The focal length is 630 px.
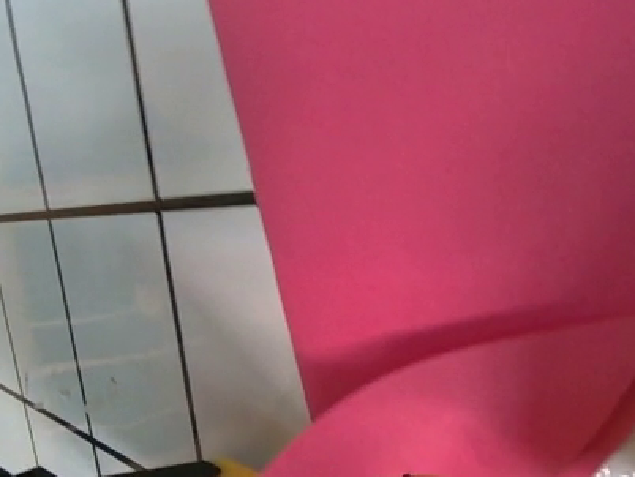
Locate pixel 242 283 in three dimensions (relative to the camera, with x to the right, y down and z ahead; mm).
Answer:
(-19, 12, 167)

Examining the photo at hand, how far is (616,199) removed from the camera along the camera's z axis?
0.278 ft

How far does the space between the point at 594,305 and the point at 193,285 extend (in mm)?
125

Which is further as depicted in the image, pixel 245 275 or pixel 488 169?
pixel 245 275

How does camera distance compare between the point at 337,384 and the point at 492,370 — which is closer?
the point at 492,370

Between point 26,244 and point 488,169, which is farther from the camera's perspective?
point 26,244

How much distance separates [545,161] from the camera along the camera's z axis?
9.3cm

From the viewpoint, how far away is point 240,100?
153mm

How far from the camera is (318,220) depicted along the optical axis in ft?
0.451

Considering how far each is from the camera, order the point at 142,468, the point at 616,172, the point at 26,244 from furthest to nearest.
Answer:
the point at 26,244
the point at 142,468
the point at 616,172

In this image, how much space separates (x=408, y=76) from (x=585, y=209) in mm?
41

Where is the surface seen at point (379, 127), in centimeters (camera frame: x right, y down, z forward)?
(1.2, -2.1, 12.0)

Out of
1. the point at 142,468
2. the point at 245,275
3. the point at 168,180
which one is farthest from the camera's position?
the point at 142,468

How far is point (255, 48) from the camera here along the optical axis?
145mm

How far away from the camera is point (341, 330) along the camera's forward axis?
13.7cm

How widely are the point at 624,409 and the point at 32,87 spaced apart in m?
0.248

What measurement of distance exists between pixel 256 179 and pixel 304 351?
43mm

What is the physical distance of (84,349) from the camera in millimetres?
269

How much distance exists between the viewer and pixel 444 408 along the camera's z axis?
0.354ft

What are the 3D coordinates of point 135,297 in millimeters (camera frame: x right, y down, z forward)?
(-61, 21, 220)

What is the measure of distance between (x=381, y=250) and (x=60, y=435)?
0.257 metres

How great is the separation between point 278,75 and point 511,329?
2.98 inches

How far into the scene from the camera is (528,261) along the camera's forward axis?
0.097m
